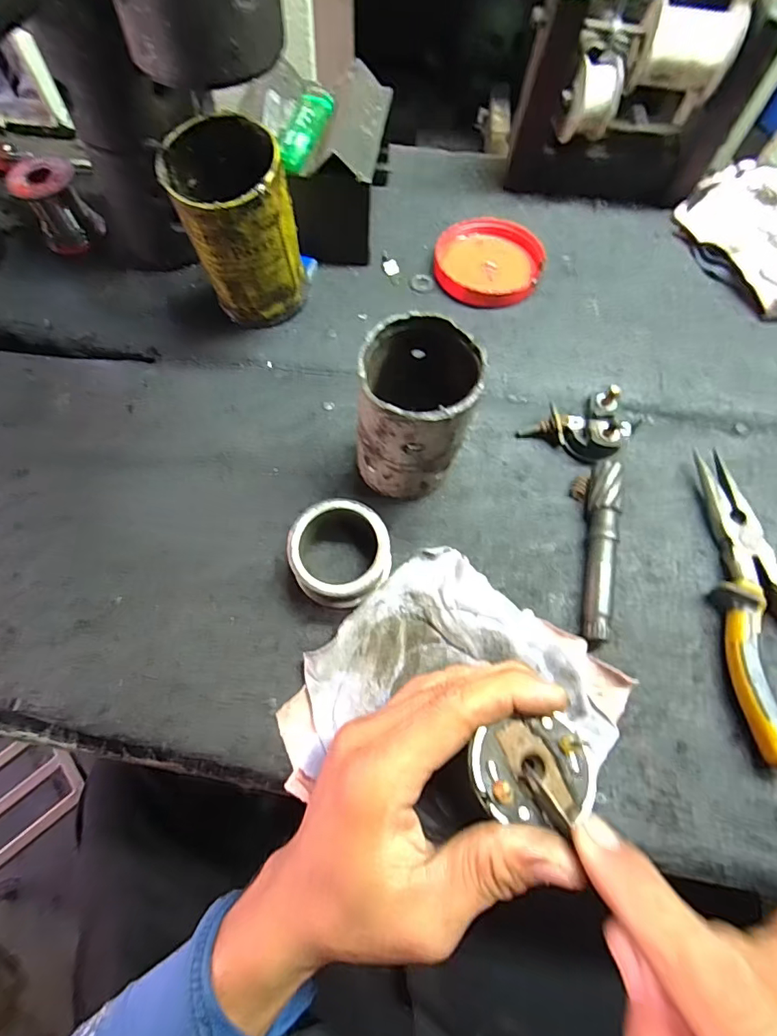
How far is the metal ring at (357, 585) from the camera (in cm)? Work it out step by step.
Edges: (338, 498), (338, 610)
True span ≈ 7.1 cm
Apparent span = 610 − 498 = 112 px
Focal length ≈ 480 px
Distance from the camera = focal length × true span ÷ apparent span = 480 × 7.1 ÷ 112 = 30.4 cm
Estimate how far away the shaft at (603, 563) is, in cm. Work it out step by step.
Edges: (606, 458), (593, 647)
True span ≈ 12.2 cm
Apparent span = √((606 − 593)² + (647 − 458)²) = 189 px
Distance from the camera = focal length × true span ÷ apparent span = 480 × 12.2 ÷ 189 = 31.0 cm
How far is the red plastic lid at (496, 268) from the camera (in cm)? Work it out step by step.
Edges: (432, 261), (546, 261)
True span ≈ 9.6 cm
Apparent span = 546 − 432 = 114 px
Distance from the camera = focal length × true span ÷ apparent span = 480 × 9.6 ÷ 114 = 40.4 cm
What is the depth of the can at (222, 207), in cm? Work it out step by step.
Edges: (195, 117), (292, 316)
True span ≈ 15.8 cm
Apparent span = √((292 − 195)² + (316 − 117)²) = 221 px
Distance from the camera = focal length × true span ÷ apparent span = 480 × 15.8 ÷ 221 = 34.3 cm
